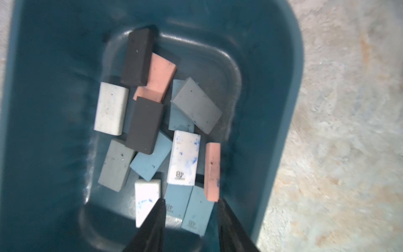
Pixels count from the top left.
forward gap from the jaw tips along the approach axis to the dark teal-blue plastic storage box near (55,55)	46 mm
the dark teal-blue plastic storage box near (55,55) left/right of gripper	left
